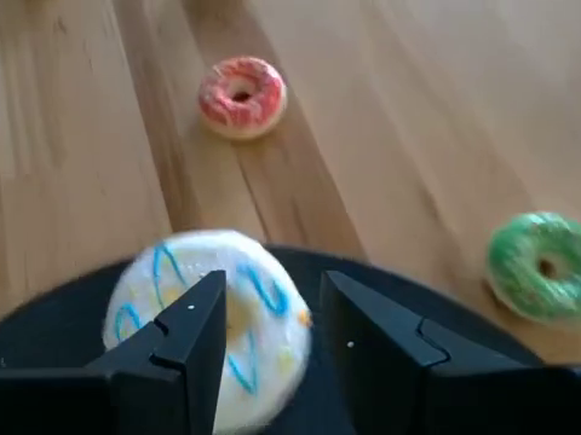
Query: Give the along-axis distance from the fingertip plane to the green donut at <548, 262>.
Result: About 5cm along the axis.
